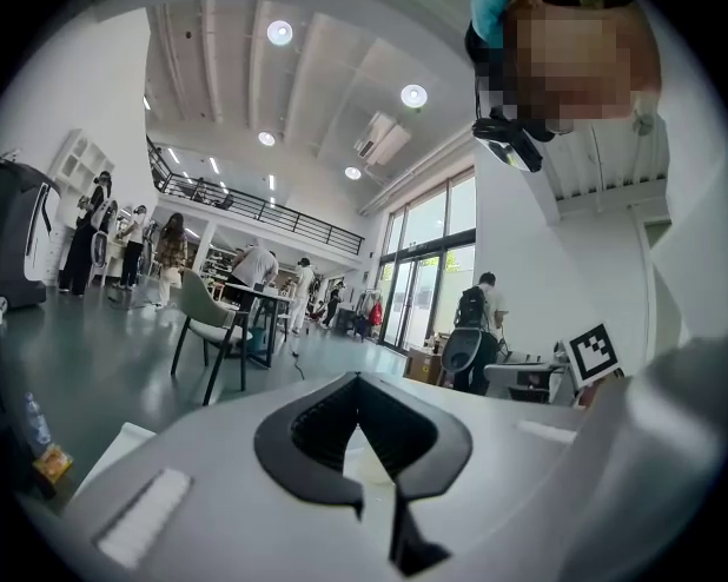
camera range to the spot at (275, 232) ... 18ft
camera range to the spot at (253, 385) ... 4ft
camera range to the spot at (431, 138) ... 12ft
